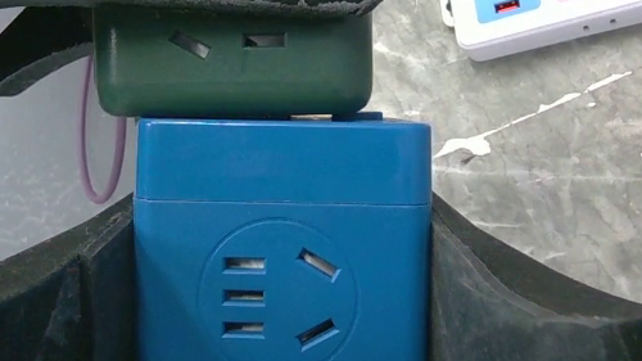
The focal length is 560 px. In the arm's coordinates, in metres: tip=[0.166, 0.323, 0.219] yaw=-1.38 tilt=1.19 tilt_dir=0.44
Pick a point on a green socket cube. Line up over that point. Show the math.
Green socket cube: at (206, 66)
Where the gripper would land: (287, 192)
Error right in the image ≈ 0.014 m (measured in the arm's xy plane; from this camera angle, the point appears left of the landing spot)
Error up in the image ≈ 0.019 m
Image right, in the arm's axes = (cos(yaw), sin(yaw)) = (cos(-1.38), sin(-1.38)) = (0.190, -0.982)
Image up, in the arm's axes = (-sin(yaw), cos(yaw)) = (0.982, 0.190)
Move = error right · image right + error up · image up = 0.014 · (0.190, -0.982) + 0.019 · (0.982, 0.190) = (0.021, -0.010) m
New position = tip + move = (0.166, 0.323) + (0.021, -0.010) = (0.187, 0.313) m
Length of the move = √(0.021² + (-0.010)²) = 0.023 m
Lined up to begin with (within 0.02 m)? 0.023 ≥ 0.02, so no
